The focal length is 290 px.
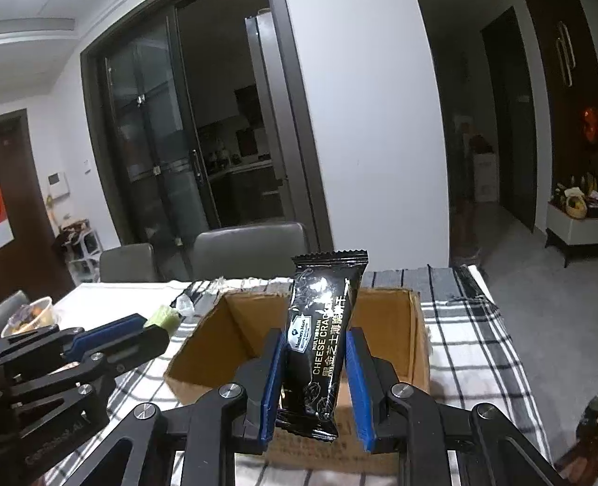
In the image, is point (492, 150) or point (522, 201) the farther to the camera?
point (492, 150)

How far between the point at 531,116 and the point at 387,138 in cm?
179.6

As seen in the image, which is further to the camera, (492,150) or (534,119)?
(492,150)

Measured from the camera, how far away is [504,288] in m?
1.471

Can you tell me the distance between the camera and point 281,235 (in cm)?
74.7

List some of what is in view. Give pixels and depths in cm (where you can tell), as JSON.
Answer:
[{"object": "black cheese cracker packet", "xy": [322, 339], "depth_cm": 11.9}, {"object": "candy", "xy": [162, 316], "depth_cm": 15.8}, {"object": "bowl", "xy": [37, 322]}]

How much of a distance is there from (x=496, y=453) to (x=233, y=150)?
162.59 inches

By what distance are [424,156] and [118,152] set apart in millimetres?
1964

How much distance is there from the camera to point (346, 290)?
13.1 centimetres

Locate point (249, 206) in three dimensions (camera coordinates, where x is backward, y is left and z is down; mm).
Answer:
(-3704, 649, -470)

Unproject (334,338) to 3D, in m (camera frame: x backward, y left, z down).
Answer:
(-0.117, -0.015, 0.040)

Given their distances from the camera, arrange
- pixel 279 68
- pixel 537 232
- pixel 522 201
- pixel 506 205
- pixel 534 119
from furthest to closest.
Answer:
pixel 506 205
pixel 522 201
pixel 537 232
pixel 534 119
pixel 279 68

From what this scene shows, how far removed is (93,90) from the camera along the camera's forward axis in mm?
1485

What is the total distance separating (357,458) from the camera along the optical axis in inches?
8.21

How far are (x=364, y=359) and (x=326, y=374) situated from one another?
23 mm

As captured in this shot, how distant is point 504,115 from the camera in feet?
7.464

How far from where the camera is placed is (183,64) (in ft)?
4.480

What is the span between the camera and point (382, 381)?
0.082 m
